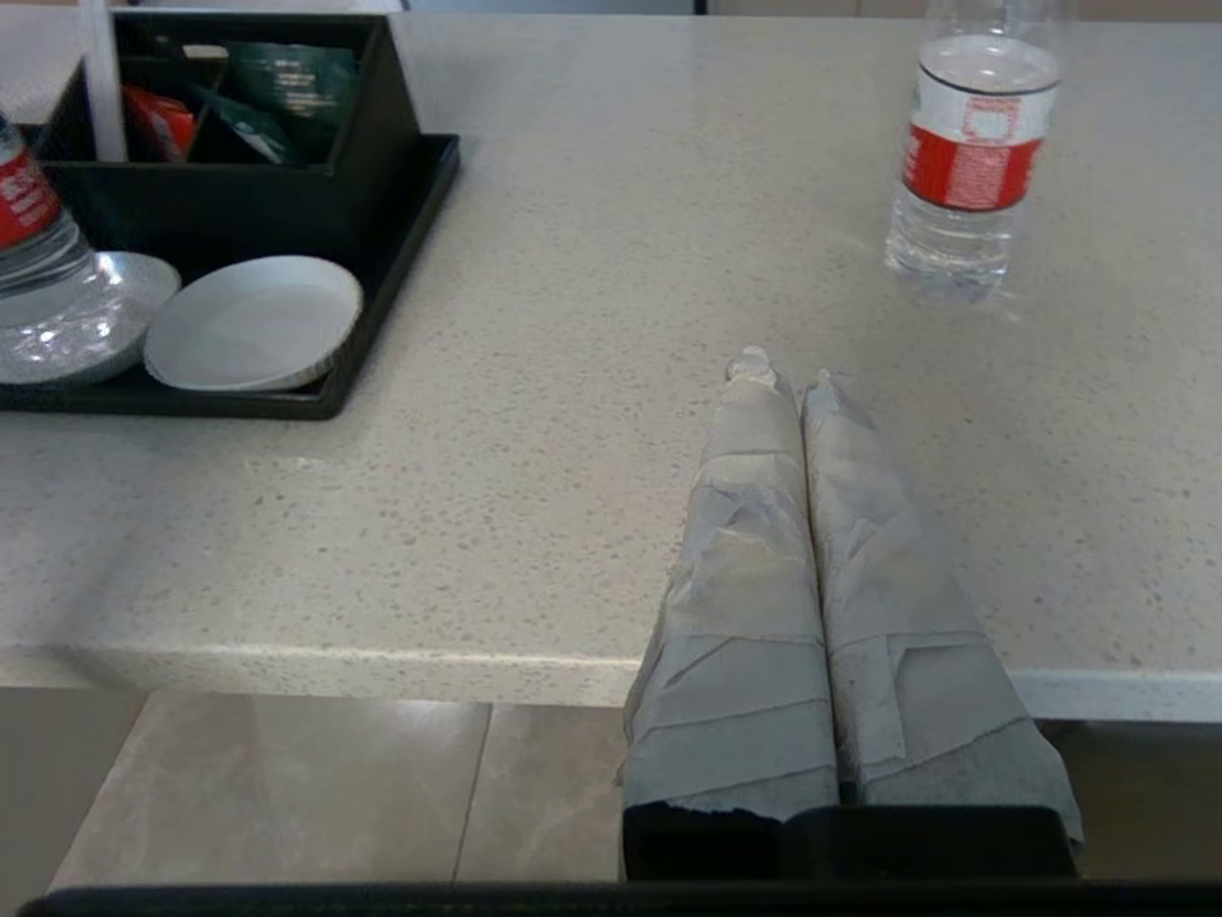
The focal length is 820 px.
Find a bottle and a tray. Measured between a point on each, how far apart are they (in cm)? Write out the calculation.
Bottle: pixel (992, 68), depth ≈ 36.2 cm
Tray: pixel (131, 392), depth ≈ 38.8 cm
Offset in the image plane ≈ 42.8 cm
Depth offset = 38.8 - 36.2 = 2.6 cm
Straight-line distance = √(offset in the image plane² + depth offset²) = √(42.8² + 2.6²) = 42.9 cm
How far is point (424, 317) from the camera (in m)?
0.44
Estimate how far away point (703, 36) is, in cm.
63.7
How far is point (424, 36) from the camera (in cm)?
65.5
